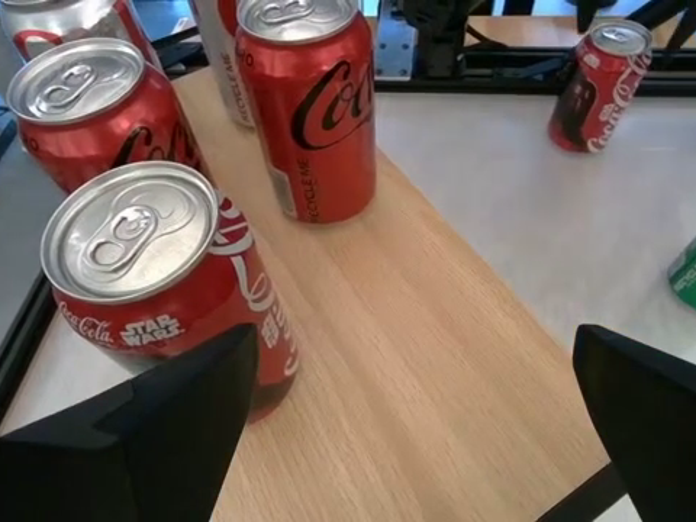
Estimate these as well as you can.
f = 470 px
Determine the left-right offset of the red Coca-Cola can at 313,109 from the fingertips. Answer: left: 3.0 centimeters
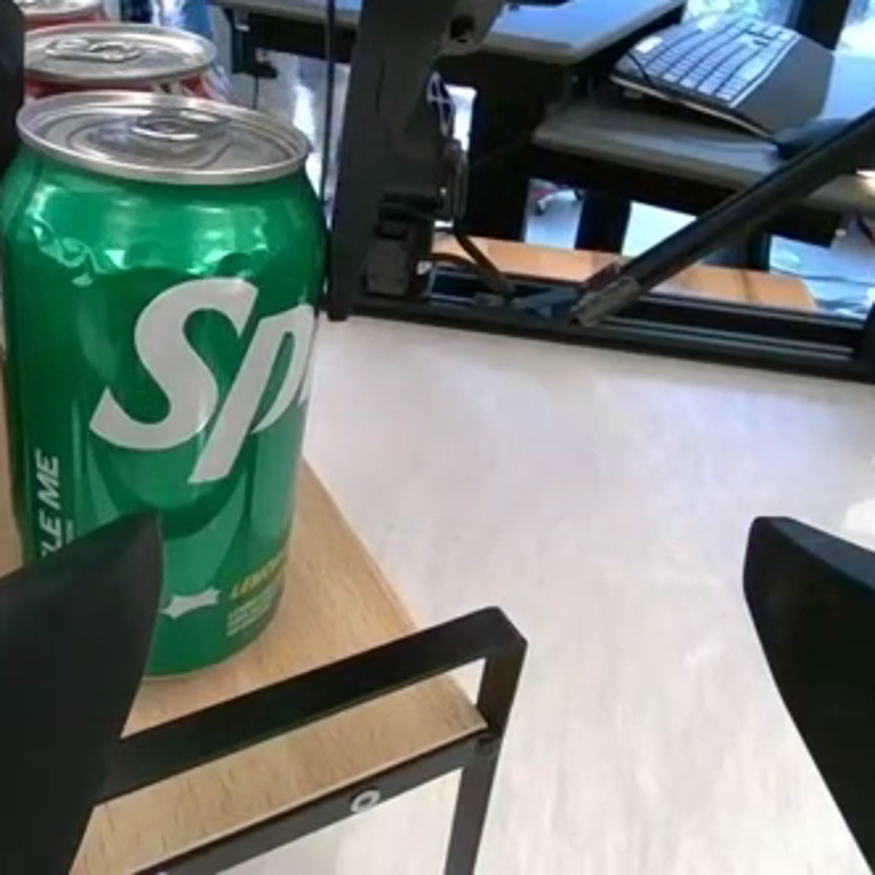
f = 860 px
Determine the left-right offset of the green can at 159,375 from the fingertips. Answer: left: 4.4 centimeters
